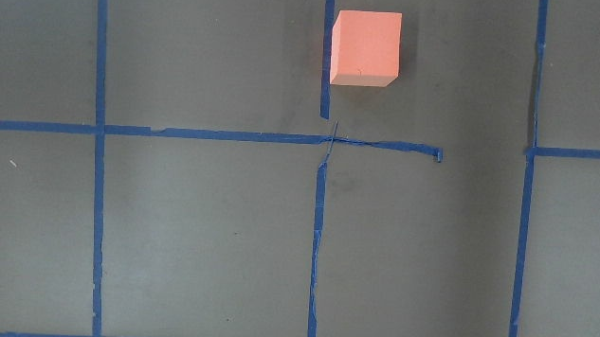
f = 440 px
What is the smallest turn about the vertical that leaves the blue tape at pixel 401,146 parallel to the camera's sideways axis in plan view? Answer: 11 degrees.
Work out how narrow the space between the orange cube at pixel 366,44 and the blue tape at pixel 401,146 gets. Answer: 5.6 centimeters.
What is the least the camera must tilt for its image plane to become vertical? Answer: 88 degrees.
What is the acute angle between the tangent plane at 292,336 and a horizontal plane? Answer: 0 degrees.
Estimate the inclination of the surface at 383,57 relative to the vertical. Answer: 89 degrees.
